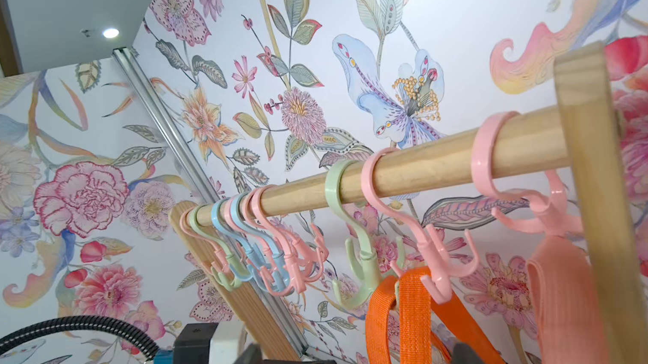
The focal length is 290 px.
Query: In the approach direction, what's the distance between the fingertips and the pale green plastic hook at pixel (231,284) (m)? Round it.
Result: 0.29
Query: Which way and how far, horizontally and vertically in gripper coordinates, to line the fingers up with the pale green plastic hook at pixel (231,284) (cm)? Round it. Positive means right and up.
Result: -21, -24
